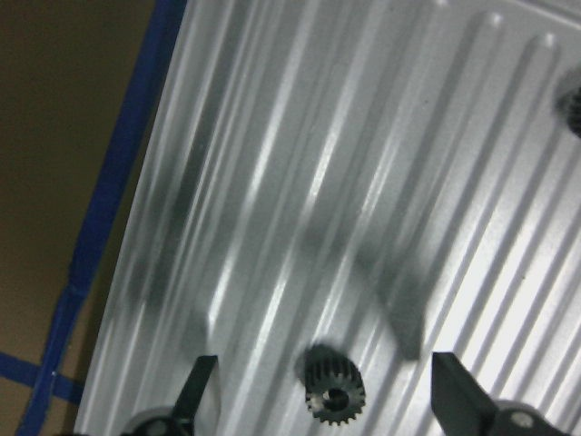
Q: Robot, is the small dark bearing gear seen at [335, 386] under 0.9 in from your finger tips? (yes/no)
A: yes
